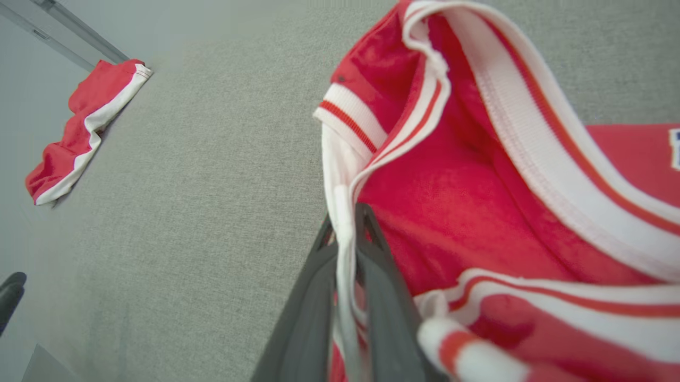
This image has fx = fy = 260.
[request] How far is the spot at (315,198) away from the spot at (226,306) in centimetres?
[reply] 10.0
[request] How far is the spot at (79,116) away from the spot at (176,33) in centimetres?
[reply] 56.0
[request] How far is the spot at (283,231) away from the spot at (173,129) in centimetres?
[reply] 21.2
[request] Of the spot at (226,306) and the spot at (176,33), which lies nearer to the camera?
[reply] spot at (226,306)
